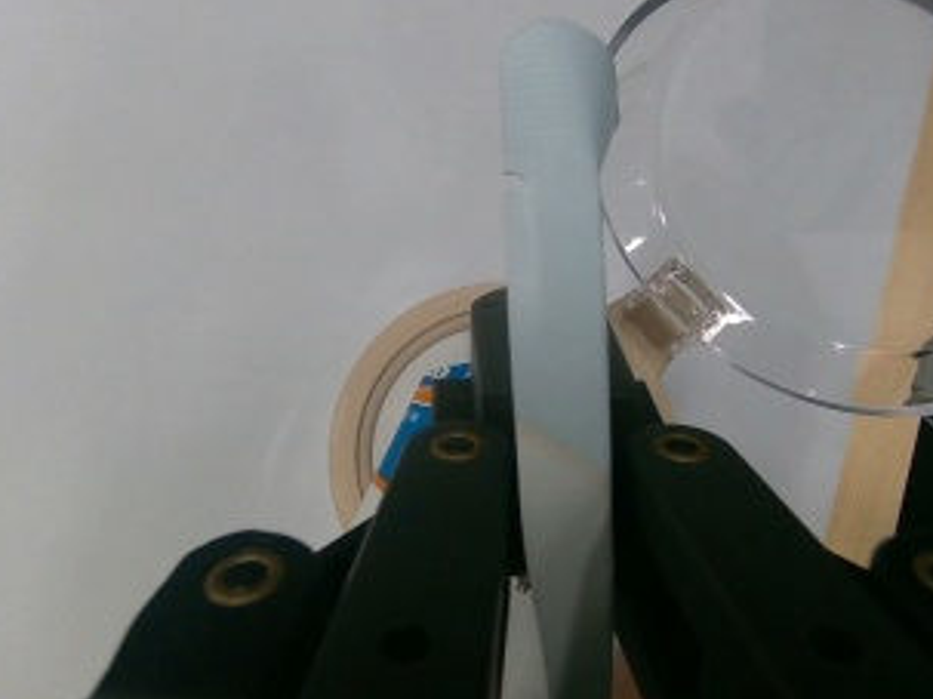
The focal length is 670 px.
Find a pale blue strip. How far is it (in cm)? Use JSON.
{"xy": [558, 207], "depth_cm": 7.7}
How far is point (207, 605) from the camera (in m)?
0.059
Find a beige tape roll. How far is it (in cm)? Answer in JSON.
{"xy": [374, 411], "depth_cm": 15.0}
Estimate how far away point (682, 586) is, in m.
0.063
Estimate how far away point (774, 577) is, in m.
0.059
